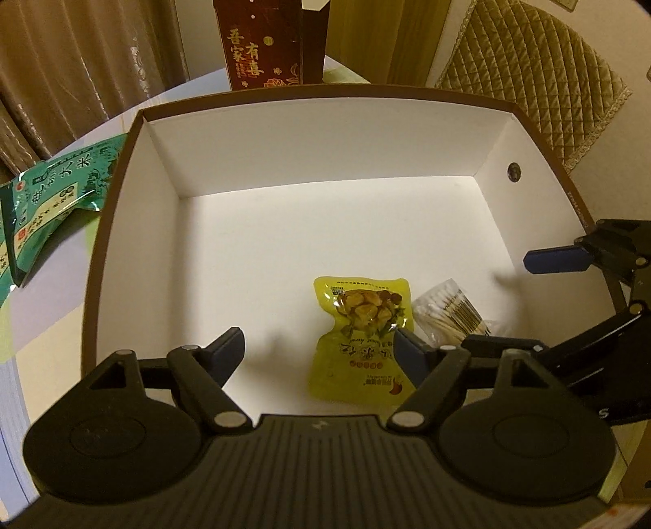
Q: Calculate the distance from the surface at x=379, y=318 to the surface at x=528, y=59.
A: 34.7 centimeters B: 68.0 centimeters
A: B: 68.0 centimeters
Q: Estimate the real-world distance between the surface at x=203, y=356 and the surface at x=419, y=153.
A: 26.8 centimeters B: 17.4 centimeters C: 11.3 centimeters
A: A: 26.8 centimeters
Q: Quick one: the surface at x=203, y=356 nearer the lens than the surface at x=280, y=303?
A: Yes B: No
A: A: Yes
Q: How far away from the viewer does the surface at x=528, y=59 sit?
A: 173.7 centimeters B: 87.7 centimeters C: 22.4 centimeters D: 44.3 centimeters
A: D: 44.3 centimeters
Q: Which one is farther, camera-wise: the surface at x=379, y=318 or the surface at x=419, y=153?
A: the surface at x=419, y=153 B: the surface at x=379, y=318
A: A: the surface at x=419, y=153
Q: For this image, determine the depth of the surface at x=362, y=302.
A: 50.9 centimeters B: 23.4 centimeters
A: B: 23.4 centimeters
